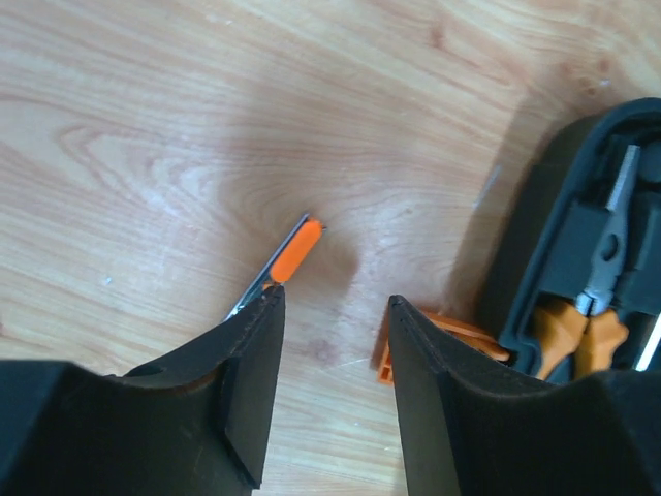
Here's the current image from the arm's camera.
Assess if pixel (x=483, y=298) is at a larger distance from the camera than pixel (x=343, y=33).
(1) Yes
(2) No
(1) Yes
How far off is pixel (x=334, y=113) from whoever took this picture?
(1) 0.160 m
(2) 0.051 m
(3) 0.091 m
(1) 0.160 m
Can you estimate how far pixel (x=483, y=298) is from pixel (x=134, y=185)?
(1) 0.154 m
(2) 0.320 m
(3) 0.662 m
(1) 0.154 m
